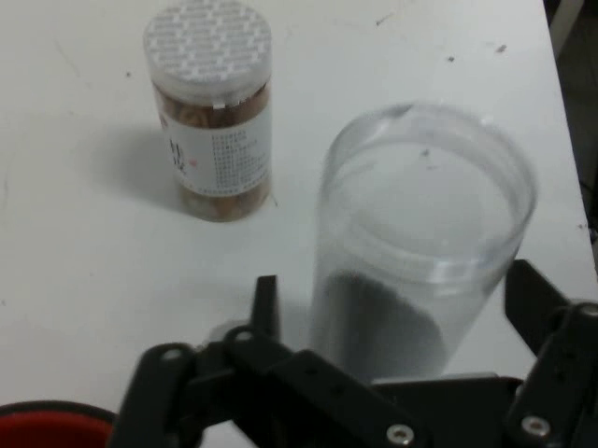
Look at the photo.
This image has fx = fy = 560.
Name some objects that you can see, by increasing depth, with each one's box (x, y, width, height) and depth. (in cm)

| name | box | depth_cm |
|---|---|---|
| red container | [0, 401, 115, 47] | 23.5 |
| jar with white label | [144, 0, 127, 221] | 27.4 |

